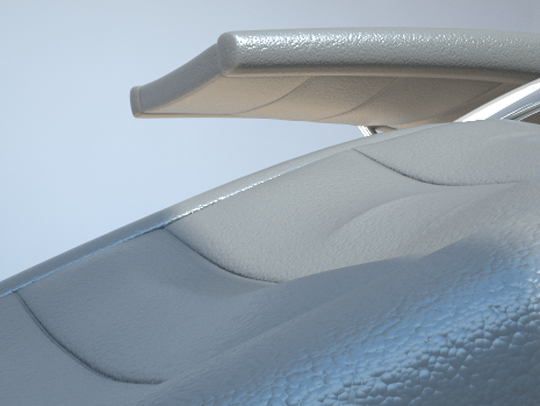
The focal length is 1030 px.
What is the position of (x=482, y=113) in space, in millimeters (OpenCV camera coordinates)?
(221, -93, 1071)

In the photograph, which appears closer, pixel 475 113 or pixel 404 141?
pixel 404 141

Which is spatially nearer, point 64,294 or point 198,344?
point 198,344

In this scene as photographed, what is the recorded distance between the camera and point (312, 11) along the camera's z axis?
649cm

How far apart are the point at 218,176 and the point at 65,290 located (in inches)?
218

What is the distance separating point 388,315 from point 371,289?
0.03 m

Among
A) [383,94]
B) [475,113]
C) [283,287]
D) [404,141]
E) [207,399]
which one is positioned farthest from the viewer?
[383,94]

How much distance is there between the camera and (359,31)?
1332mm

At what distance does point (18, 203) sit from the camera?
5.87m

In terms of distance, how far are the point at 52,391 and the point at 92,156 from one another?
5649mm

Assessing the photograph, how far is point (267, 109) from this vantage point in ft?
5.33

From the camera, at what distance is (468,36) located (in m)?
1.37

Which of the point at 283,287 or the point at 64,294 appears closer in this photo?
the point at 283,287

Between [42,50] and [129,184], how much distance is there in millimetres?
879

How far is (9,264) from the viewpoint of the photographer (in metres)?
5.85

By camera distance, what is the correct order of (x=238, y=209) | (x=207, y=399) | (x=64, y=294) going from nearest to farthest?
1. (x=207, y=399)
2. (x=64, y=294)
3. (x=238, y=209)

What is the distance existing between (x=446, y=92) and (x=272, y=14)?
5.00 m

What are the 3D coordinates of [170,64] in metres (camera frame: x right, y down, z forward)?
(-0.58, -0.80, 6.18)

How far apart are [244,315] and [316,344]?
10 cm

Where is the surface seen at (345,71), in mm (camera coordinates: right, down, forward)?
(98, -168, 1342)

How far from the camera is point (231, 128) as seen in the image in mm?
6292

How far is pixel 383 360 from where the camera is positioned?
0.87 feet

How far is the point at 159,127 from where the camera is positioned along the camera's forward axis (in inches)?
242
